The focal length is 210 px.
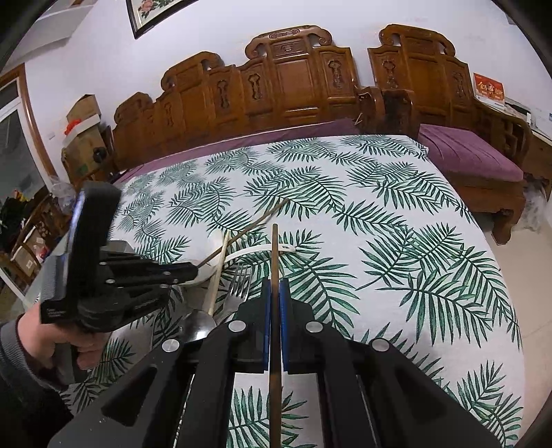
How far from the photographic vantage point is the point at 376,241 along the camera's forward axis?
25.1 centimetres

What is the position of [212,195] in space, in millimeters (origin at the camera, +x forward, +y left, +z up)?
(446, 135, 82)

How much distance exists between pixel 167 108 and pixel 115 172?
88.8 cm

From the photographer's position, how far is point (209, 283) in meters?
0.257

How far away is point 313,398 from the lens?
0.139 metres

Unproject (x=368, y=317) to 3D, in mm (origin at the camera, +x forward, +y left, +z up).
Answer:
(183, -92, -84)

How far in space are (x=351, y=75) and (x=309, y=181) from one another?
3.276 ft

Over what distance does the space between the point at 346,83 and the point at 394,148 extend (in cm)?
79.4

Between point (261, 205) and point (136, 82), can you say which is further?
point (136, 82)

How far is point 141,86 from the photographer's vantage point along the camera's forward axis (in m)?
1.188

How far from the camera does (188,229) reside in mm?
368

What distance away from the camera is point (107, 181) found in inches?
58.42

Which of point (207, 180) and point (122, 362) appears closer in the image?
point (122, 362)

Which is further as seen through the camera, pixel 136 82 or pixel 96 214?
pixel 136 82

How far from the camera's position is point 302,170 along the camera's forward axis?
0.435 m

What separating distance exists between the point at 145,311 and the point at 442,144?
0.976m

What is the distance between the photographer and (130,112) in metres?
1.322
